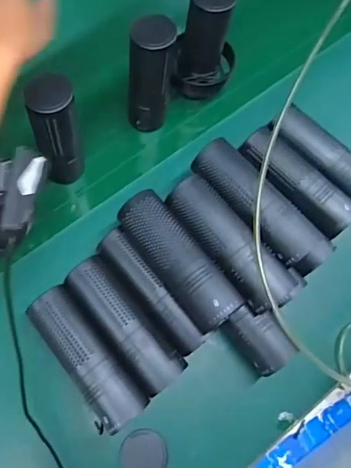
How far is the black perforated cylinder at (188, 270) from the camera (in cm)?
48.8
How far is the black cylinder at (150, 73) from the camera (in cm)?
56.5
